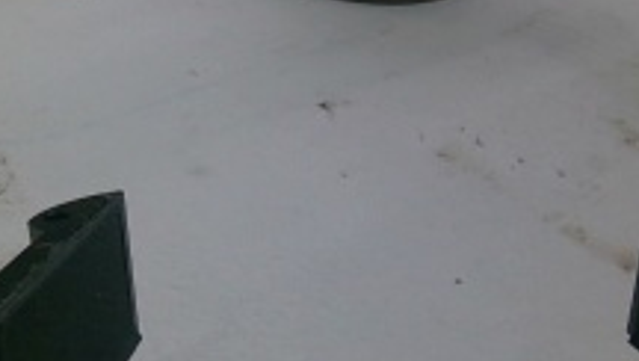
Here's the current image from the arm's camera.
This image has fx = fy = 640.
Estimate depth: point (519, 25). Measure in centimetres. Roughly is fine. 32 centimetres
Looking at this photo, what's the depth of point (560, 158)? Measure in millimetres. 228 millimetres
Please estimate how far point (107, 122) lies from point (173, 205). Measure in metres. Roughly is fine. 0.05 metres
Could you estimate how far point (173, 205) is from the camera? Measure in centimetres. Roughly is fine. 20 centimetres
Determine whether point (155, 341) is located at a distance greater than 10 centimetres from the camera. yes
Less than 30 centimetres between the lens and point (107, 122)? yes
